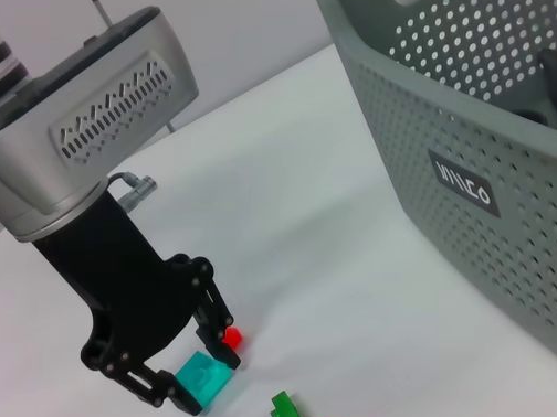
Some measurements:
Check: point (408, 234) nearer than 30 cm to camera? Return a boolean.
false

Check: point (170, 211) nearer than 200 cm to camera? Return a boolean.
true

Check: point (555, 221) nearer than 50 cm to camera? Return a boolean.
true

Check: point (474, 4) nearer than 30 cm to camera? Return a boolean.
false

